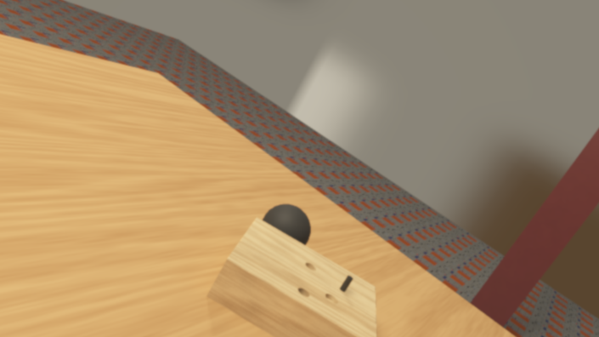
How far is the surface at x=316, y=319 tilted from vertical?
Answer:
1 deg
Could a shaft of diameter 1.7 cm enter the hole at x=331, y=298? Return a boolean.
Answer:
false
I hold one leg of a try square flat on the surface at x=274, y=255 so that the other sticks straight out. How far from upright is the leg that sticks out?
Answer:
0 deg
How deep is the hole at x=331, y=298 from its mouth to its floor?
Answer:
0.3 cm
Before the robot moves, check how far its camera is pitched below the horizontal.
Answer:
14 deg
